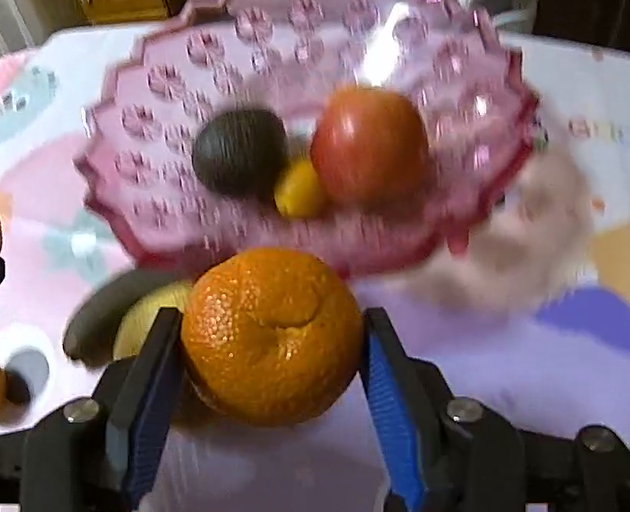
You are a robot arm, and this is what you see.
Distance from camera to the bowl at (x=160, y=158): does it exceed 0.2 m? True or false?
True.
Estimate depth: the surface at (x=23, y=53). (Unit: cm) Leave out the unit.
67.9
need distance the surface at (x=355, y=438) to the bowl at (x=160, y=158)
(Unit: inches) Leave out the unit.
8.1
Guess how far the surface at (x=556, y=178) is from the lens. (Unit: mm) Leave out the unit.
286
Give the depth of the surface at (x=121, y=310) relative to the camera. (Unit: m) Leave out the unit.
0.247
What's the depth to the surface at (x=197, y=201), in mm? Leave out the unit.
281
